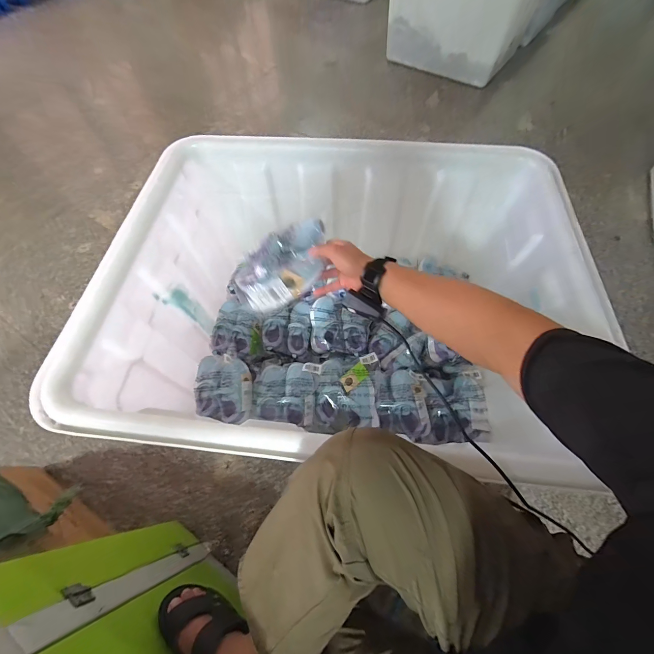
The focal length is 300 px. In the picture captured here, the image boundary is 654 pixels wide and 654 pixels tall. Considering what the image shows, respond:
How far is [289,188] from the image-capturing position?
0.87 m

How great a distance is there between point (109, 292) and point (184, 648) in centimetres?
63.2

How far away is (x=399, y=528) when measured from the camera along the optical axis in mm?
316

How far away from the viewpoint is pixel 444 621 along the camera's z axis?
0.34 meters

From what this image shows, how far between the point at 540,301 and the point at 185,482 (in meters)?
1.19

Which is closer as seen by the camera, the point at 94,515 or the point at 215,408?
the point at 215,408

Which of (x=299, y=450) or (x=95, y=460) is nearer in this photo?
(x=299, y=450)

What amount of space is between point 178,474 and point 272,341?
23.94 inches

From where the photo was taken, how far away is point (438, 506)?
32.7 cm

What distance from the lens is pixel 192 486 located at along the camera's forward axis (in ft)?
3.35

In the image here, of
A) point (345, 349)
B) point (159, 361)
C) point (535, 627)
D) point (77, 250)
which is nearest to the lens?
point (535, 627)

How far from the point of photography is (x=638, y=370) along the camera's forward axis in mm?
242

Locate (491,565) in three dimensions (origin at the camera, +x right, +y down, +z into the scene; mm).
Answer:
(186, 270, 342)

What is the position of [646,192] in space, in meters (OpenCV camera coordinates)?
(1.646, -0.690, 1.553)

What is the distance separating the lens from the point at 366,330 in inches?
36.02

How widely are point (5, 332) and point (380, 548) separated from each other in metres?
1.77

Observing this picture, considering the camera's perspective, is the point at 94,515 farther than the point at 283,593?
Yes

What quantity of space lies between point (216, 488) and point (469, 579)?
3.039 feet

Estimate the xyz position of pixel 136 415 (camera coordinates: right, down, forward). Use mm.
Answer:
(-316, 147, 500)

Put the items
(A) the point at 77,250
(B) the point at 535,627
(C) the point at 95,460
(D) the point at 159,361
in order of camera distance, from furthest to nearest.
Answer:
1. (A) the point at 77,250
2. (C) the point at 95,460
3. (D) the point at 159,361
4. (B) the point at 535,627

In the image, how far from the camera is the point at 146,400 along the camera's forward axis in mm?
668

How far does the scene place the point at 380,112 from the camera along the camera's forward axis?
1.93m

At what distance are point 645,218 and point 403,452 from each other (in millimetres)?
2029
